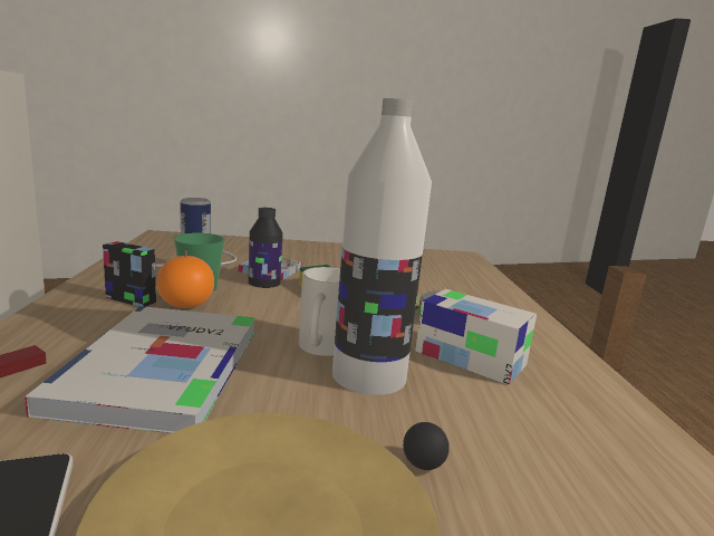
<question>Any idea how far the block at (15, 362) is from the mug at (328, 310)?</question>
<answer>~0.349 meters</answer>
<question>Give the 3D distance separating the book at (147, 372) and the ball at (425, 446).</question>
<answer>~0.290 meters</answer>
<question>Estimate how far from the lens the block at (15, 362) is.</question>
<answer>~0.519 meters</answer>
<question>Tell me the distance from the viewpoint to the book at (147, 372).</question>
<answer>~0.508 meters</answer>
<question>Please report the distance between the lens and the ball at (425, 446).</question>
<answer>~0.422 meters</answer>
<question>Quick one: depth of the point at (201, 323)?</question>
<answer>~0.638 meters</answer>
